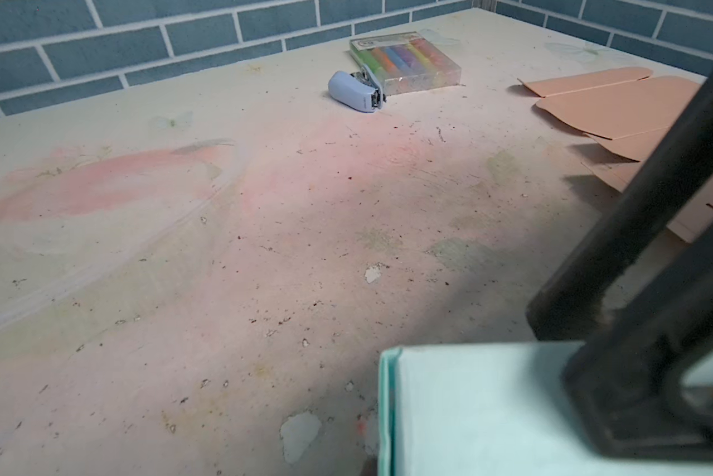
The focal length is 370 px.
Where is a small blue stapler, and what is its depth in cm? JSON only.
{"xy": [353, 89], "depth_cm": 40.0}
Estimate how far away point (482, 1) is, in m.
0.76
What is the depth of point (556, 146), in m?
0.36
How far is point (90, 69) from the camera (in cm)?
44.7
